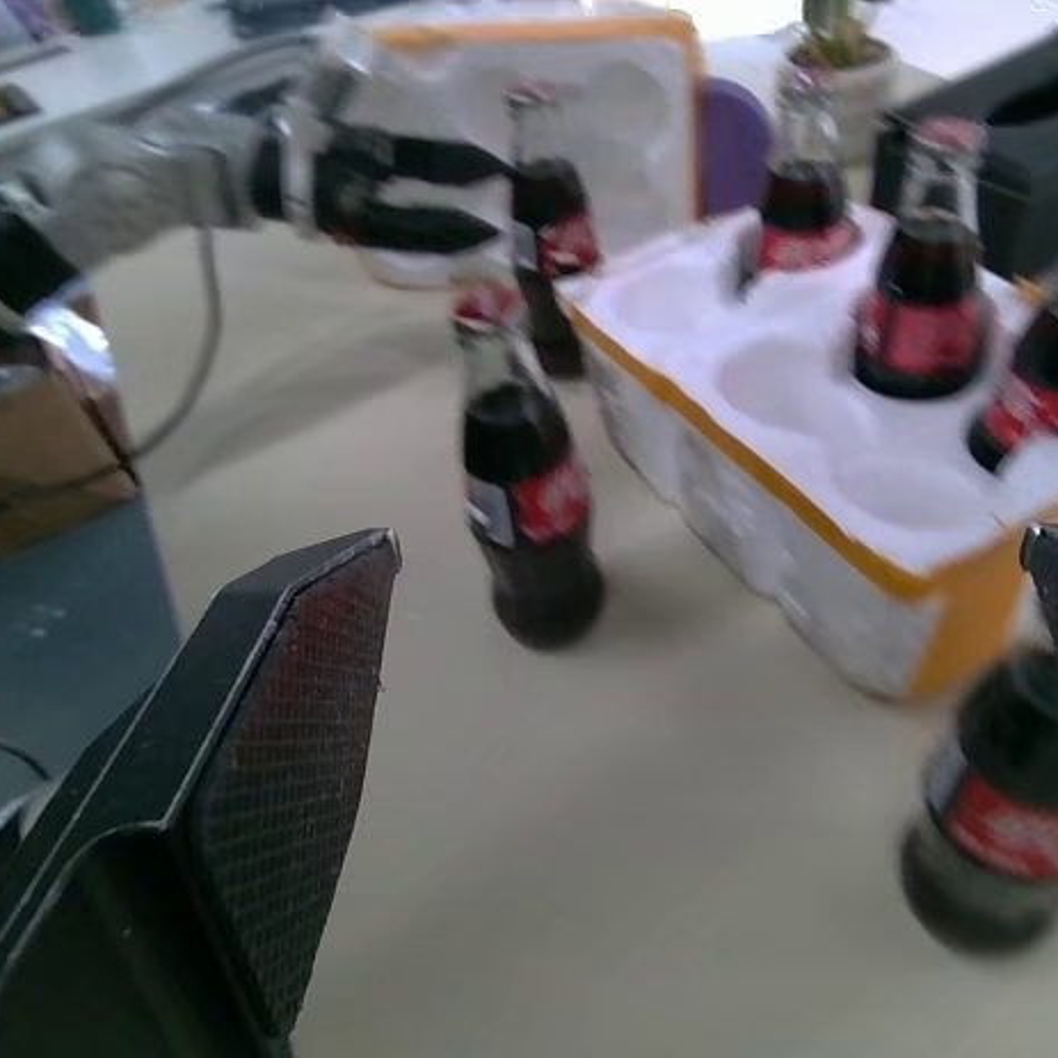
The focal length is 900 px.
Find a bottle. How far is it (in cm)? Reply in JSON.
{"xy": [924, 316], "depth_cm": 36.8}
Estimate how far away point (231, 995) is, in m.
0.063
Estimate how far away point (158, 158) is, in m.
0.468
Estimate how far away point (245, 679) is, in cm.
6.6
